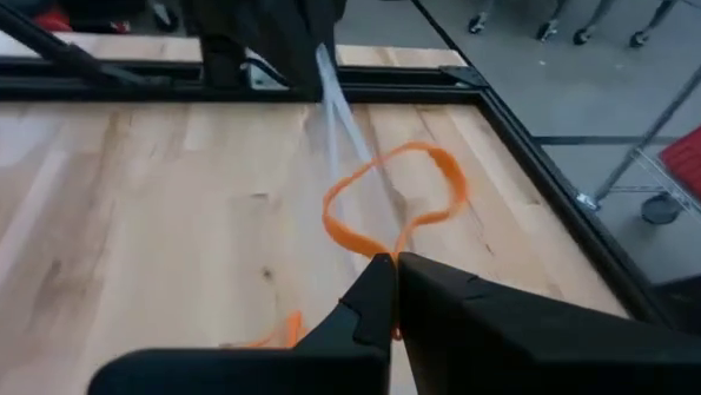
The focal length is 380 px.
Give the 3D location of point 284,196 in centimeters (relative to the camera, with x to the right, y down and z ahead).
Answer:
(-6.8, -0.1, 39.8)

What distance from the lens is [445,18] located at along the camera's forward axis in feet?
9.546

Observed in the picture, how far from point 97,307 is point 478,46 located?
278.5 centimetres

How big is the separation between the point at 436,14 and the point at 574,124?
4.786 ft

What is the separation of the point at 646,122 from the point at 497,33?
1184mm

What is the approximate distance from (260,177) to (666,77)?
10.786ft

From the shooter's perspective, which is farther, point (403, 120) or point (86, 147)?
point (403, 120)

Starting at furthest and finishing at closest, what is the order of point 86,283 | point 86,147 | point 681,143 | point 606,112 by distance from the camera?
point 606,112 > point 681,143 > point 86,147 > point 86,283

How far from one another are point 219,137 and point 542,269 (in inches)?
14.96

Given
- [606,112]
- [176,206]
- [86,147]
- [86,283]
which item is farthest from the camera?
[606,112]

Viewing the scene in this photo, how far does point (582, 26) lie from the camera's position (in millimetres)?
3043

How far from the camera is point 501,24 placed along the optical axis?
116.28 inches

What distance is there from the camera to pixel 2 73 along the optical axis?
0.467 metres

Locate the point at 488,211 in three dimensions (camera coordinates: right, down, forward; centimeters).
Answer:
(15.3, 1.6, 42.1)

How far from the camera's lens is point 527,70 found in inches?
95.64

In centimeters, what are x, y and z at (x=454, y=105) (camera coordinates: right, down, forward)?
(15.6, -13.8, 57.5)

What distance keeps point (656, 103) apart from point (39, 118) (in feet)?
9.811

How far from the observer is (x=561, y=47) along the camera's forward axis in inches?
109.43

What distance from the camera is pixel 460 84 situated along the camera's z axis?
584 mm

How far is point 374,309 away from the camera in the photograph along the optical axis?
70mm

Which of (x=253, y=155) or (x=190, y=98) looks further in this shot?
(x=190, y=98)

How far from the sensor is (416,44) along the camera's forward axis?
2.477m

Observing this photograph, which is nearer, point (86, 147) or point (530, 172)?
point (86, 147)
